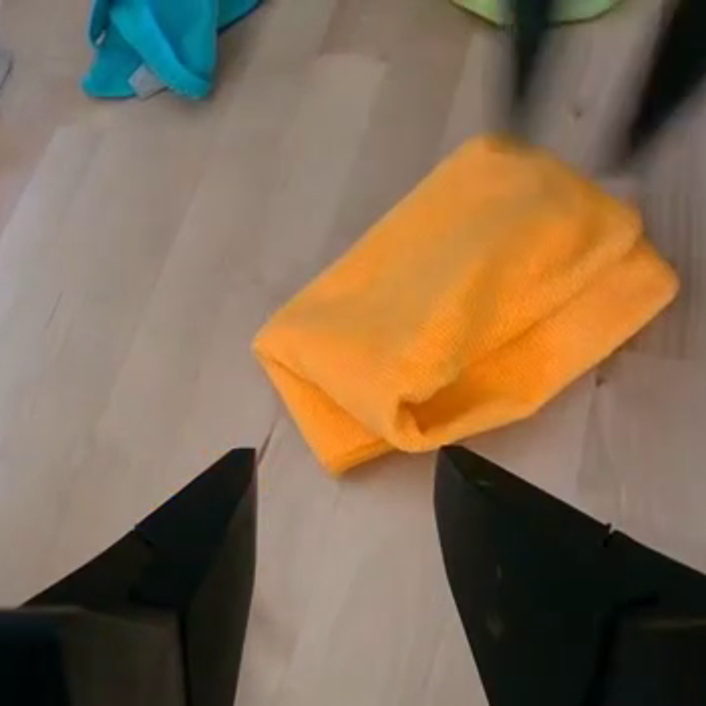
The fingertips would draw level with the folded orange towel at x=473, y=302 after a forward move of 16.1 centimeters.
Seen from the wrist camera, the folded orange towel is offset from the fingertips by 6.9 centimeters to the right.
